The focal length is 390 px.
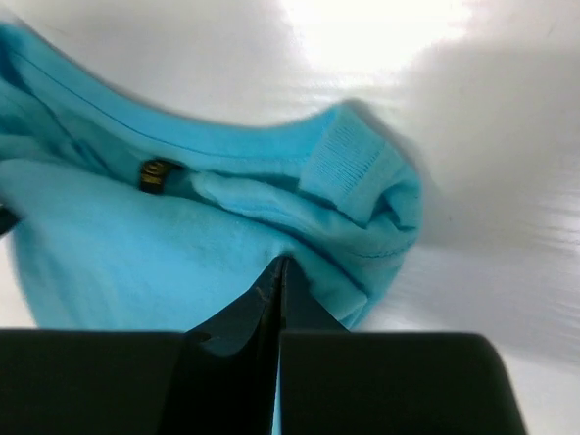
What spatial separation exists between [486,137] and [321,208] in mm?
57

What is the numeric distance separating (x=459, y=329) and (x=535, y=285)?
35 mm

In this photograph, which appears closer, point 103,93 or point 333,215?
point 333,215

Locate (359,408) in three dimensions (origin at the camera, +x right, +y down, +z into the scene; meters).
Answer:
(0.005, 0.015, 0.030)

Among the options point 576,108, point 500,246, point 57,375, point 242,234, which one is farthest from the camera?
point 242,234

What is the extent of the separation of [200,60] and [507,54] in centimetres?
10.1

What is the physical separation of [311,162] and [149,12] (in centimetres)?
8.2

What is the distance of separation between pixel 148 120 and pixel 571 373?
0.631 feet

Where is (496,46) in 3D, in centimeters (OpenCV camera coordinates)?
(5.4, -4.5, 9.8)

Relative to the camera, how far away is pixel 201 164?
0.524 feet

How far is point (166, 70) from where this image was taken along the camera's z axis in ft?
0.493

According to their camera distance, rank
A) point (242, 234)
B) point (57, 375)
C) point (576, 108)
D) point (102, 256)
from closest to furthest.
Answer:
point (57, 375), point (576, 108), point (242, 234), point (102, 256)

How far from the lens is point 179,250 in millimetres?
160

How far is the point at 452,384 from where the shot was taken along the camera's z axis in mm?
31

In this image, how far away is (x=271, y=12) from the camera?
12.0cm

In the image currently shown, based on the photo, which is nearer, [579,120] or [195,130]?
[579,120]

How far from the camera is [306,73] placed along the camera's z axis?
12.5 centimetres

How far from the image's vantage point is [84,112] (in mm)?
179

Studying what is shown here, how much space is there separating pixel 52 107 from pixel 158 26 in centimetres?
8.3

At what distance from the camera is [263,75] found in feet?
0.435

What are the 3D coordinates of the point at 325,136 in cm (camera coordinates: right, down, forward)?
(1.2, -2.7, 12.7)

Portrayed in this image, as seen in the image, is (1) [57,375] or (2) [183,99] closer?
(1) [57,375]

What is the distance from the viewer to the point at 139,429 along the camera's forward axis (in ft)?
0.097
